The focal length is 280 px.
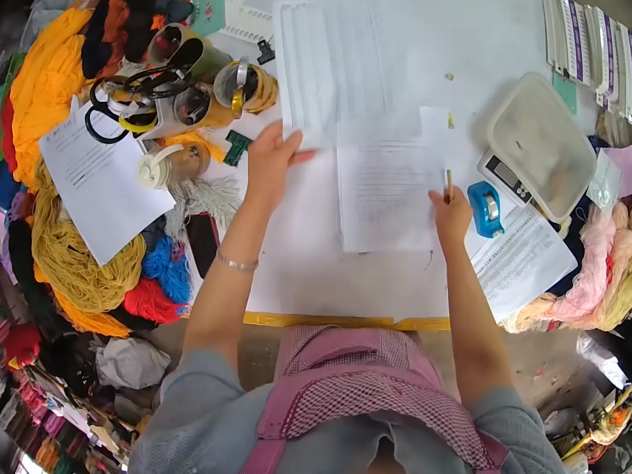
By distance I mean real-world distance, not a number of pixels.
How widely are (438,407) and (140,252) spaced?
0.572 meters

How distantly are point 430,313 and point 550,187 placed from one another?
0.434 meters

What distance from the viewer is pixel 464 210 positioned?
458mm

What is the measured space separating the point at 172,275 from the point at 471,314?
65.0cm

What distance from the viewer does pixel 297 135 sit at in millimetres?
396

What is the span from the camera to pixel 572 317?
0.454 metres

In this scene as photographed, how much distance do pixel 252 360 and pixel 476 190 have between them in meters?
1.847

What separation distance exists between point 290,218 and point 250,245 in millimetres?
213

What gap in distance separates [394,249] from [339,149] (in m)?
0.242

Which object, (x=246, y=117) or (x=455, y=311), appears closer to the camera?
(x=455, y=311)

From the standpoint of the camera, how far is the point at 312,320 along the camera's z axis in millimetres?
665

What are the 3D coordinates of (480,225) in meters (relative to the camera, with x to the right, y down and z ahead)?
(0.349, -0.027, 0.510)

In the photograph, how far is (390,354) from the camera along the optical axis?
46.5 cm

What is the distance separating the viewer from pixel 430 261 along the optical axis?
0.584 m

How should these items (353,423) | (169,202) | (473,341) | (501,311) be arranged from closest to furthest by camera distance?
1. (353,423)
2. (473,341)
3. (169,202)
4. (501,311)

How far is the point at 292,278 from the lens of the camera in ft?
2.062

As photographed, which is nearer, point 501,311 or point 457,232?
point 457,232

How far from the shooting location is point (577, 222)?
1.428ft

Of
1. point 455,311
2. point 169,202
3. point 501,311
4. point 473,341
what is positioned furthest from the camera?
point 501,311

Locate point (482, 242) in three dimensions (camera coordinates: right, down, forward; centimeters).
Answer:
(38.4, 0.9, 55.5)

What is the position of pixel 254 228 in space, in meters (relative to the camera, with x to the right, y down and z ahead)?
(-0.083, -0.012, 0.367)

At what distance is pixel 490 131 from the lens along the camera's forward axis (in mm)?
374

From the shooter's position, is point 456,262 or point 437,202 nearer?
point 456,262
